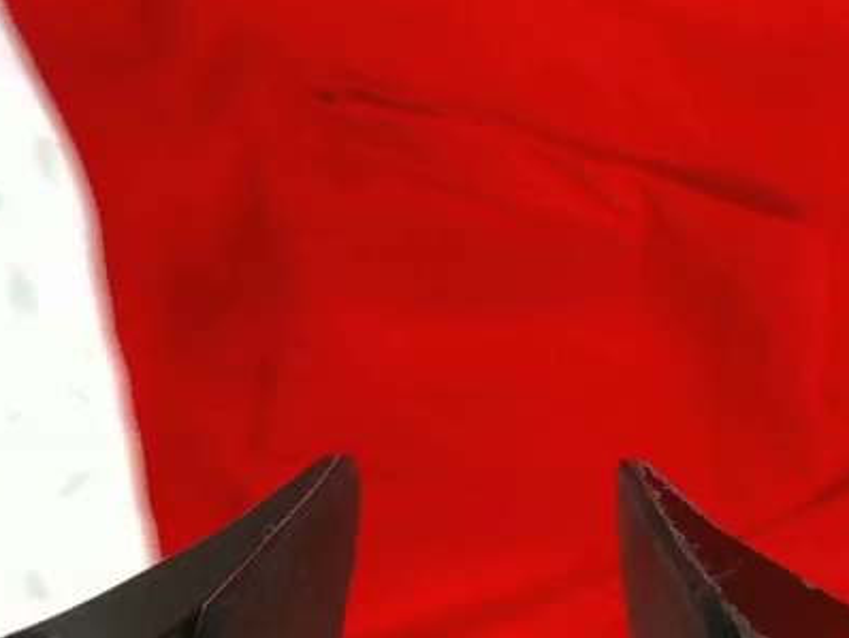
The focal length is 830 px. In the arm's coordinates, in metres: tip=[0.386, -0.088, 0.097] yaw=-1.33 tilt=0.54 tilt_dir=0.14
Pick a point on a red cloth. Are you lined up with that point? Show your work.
Red cloth: at (751, 158)
Where the gripper would land: (477, 339)
Error right in the picture: about 0.071 m
Error up in the picture: about 0.049 m
Picture right, in the arm's axes = (cos(yaw), sin(yaw)) = (cos(-1.33), sin(-1.33)) = (0.238, -0.971)
Picture up, in the arm's axes = (-sin(yaw), cos(yaw)) = (0.971, 0.238)
Move = error right * picture right + error up * picture up = 0.071 * (0.238, -0.971) + 0.049 * (0.971, 0.238) = (0.064, -0.057) m
Goal = tip + move = (0.386, -0.088) + (0.064, -0.057) = (0.450, -0.145) m
Length of the move = sqrt(0.064^2 + (-0.057)^2) = 0.086 m
Lined up (within 0.02 m)? 0.086 >= 0.02, so no
